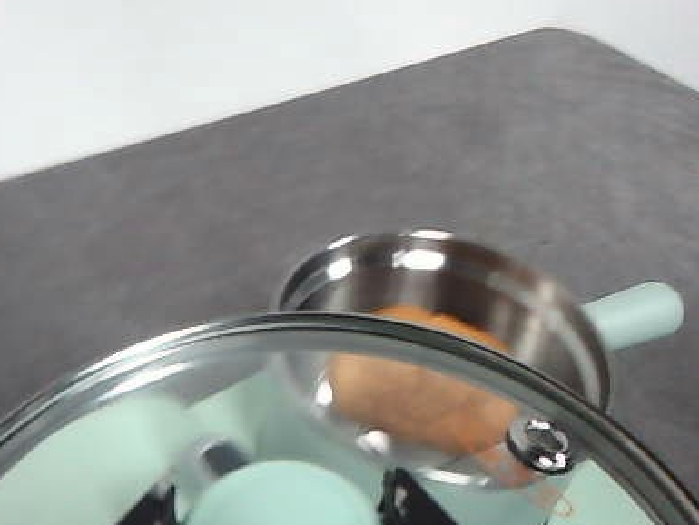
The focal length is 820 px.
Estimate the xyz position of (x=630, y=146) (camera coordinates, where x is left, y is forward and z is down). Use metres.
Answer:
(-0.271, 0.836, -0.112)

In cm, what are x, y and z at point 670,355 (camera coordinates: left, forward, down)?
(-22.8, 61.0, 6.7)

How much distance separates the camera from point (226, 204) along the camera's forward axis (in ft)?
2.193

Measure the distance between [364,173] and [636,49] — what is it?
2.105ft

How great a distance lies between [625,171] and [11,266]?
551 millimetres

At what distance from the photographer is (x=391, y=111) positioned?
2.703 feet

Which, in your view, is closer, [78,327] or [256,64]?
[78,327]

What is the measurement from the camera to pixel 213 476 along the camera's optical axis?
143 millimetres

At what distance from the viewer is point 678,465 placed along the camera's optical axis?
53.0 cm

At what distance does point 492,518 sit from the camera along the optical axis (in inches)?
12.94

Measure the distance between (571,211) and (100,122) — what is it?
40.8cm

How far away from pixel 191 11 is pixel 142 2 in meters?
0.048

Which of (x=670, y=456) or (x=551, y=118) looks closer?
(x=670, y=456)

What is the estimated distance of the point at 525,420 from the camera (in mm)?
174

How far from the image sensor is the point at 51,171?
26.26 inches

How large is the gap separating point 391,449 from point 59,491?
98 mm

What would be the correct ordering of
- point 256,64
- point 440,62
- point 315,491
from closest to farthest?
point 315,491, point 256,64, point 440,62

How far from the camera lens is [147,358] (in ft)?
0.580

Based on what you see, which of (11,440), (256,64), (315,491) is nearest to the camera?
(315,491)

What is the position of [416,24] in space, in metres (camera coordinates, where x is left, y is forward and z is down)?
(-0.068, 0.875, -0.245)

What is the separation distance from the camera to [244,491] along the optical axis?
11.1cm

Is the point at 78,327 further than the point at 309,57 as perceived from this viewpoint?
No

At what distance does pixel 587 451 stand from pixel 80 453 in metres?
0.104
